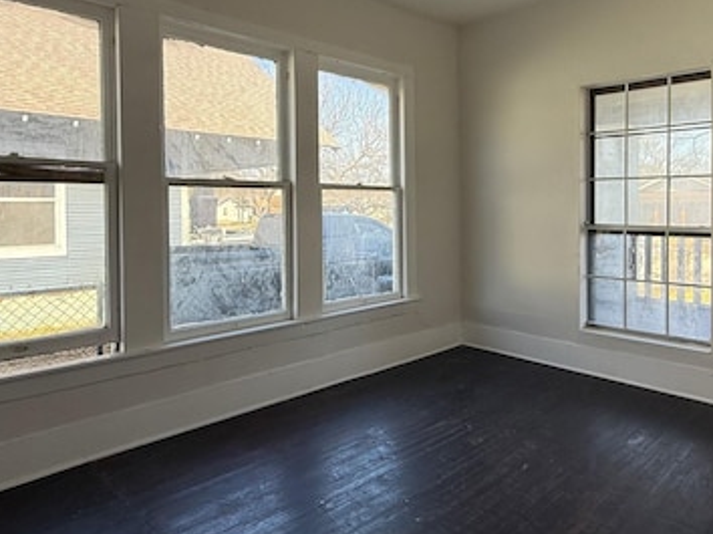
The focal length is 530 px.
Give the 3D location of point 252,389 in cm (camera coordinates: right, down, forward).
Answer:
(-62, 76, 357)

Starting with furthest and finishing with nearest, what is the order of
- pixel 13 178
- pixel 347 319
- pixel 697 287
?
pixel 347 319 → pixel 697 287 → pixel 13 178

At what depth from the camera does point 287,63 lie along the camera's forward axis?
357cm

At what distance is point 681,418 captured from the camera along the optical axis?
9.81 feet

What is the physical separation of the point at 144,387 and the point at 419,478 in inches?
63.3

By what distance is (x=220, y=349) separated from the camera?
3.41 m

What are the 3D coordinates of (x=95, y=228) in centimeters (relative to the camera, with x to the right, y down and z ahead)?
(-134, -22, 301)

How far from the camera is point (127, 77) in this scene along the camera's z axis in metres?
2.97

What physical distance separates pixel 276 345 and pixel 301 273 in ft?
1.66

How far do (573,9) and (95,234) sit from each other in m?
3.54

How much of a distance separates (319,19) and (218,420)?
2.72m

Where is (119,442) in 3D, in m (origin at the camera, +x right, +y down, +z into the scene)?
(-1.21, 0.90, 3.10)

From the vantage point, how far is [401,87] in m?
4.23

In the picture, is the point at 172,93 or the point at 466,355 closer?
the point at 172,93

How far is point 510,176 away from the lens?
4.28 meters

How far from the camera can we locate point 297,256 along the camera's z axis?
3738 mm

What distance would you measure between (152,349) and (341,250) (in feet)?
4.80

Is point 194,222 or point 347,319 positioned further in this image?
point 347,319

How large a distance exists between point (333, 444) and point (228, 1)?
2.68 metres

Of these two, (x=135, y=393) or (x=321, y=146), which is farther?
(x=321, y=146)

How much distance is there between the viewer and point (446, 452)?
282 centimetres

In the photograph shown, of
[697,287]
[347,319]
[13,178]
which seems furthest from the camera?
[347,319]

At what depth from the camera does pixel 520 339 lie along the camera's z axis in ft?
14.2
